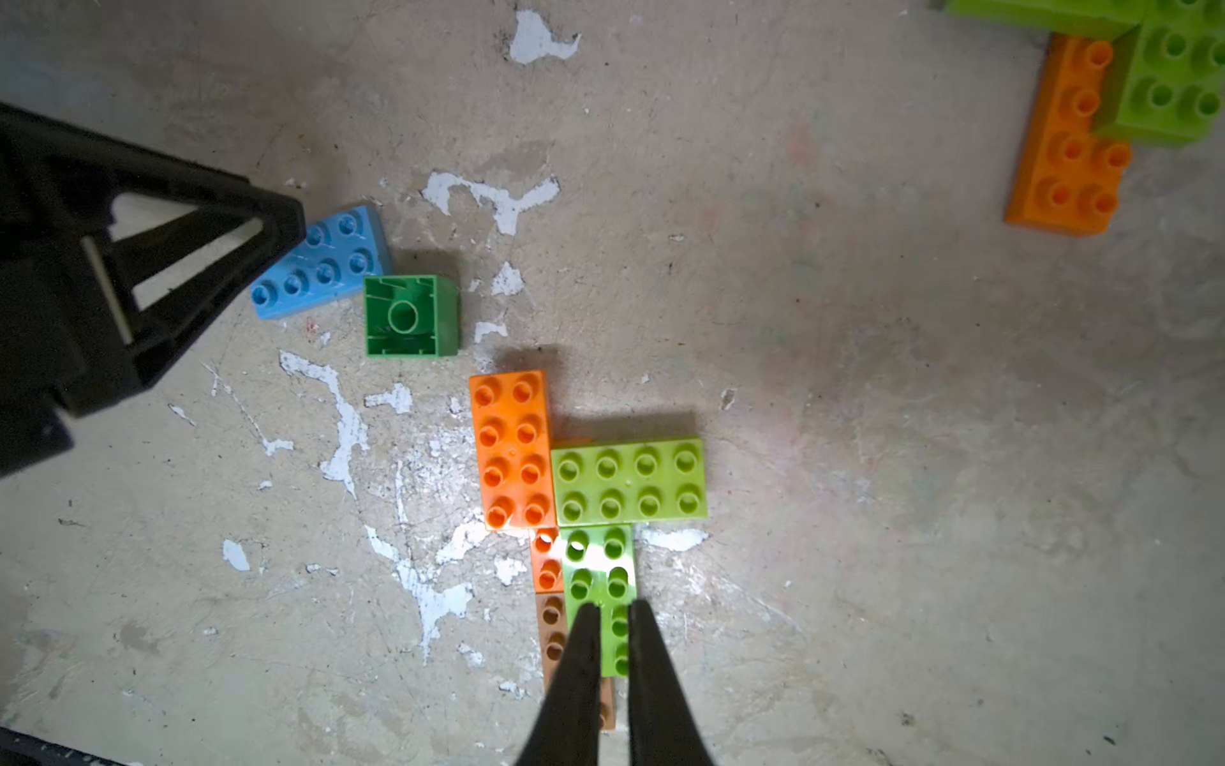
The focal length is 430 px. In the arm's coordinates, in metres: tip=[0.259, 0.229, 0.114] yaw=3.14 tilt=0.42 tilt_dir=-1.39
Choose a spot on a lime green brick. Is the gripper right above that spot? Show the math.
Lime green brick: pixel (630, 488)
Where the gripper would land: (629, 501)
Error right in the picture ≈ 0.000 m
Error up in the picture ≈ 0.005 m
Picture right, in the arm's axes = (cos(yaw), sin(yaw)) = (cos(3.14), sin(3.14)) = (-1.000, 0.002)
Picture up, in the arm's axes = (-sin(yaw), cos(yaw)) = (-0.002, -1.000)
Move = error right · picture right + error up · picture up = 0.000 · (-1.000, 0.002) + 0.005 · (-0.002, -1.000) = (0.000, -0.005) m
Goal = tip + move = (0.259, 0.229) + (0.000, -0.005) = (0.259, 0.224) m
Length of the move = √(0.000² + (-0.005)²) = 0.005 m
Lined up (within 0.02 m)? 0.005 < 0.02, so yes
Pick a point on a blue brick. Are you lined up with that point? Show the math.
Blue brick: pixel (323, 262)
Where the gripper would land: (629, 501)
Error right in the picture ≈ -0.135 m
Error up in the picture ≈ 0.093 m
Picture right, in the arm's axes = (cos(yaw), sin(yaw)) = (cos(3.14), sin(3.14)) = (-1.000, 0.002)
Picture up, in the arm's axes = (-sin(yaw), cos(yaw)) = (-0.002, -1.000)
Move = error right · picture right + error up · picture up = -0.135 · (-1.000, 0.002) + 0.093 · (-0.002, -1.000) = (0.135, -0.093) m
Goal = tip + move = (0.259, 0.229) + (0.135, -0.093) = (0.394, 0.136) m
Length of the move = √(0.135² + (-0.093)²) = 0.164 m
Lined up (within 0.02 m)? 0.164 ≥ 0.02, so no
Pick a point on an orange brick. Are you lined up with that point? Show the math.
Orange brick: pixel (512, 451)
Where the gripper would land: (629, 501)
Error right in the picture ≈ -0.050 m
Error up in the picture ≈ 0.018 m
Picture right, in the arm's axes = (cos(yaw), sin(yaw)) = (cos(3.14), sin(3.14)) = (-1.000, 0.002)
Picture up, in the arm's axes = (-sin(yaw), cos(yaw)) = (-0.002, -1.000)
Move = error right · picture right + error up · picture up = -0.050 · (-1.000, 0.002) + 0.018 · (-0.002, -1.000) = (0.050, -0.018) m
Goal = tip + move = (0.259, 0.229) + (0.050, -0.018) = (0.309, 0.211) m
Length of the move = √(0.050² + (-0.018)²) = 0.053 m
Lined up (within 0.02 m)? 0.053 ≥ 0.02, so no
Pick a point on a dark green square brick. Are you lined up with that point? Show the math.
Dark green square brick: pixel (411, 317)
Where the gripper would land: (629, 501)
Error right in the picture ≈ -0.095 m
Error up in the picture ≈ 0.071 m
Picture right, in the arm's axes = (cos(yaw), sin(yaw)) = (cos(3.14), sin(3.14)) = (-1.000, 0.002)
Picture up, in the arm's axes = (-sin(yaw), cos(yaw)) = (-0.002, -1.000)
Move = error right · picture right + error up · picture up = -0.095 · (-1.000, 0.002) + 0.071 · (-0.002, -1.000) = (0.095, -0.071) m
Goal = tip + move = (0.259, 0.229) + (0.095, -0.071) = (0.354, 0.158) m
Length of the move = √(0.095² + (-0.071)²) = 0.119 m
Lined up (within 0.02 m)? 0.119 ≥ 0.02, so no
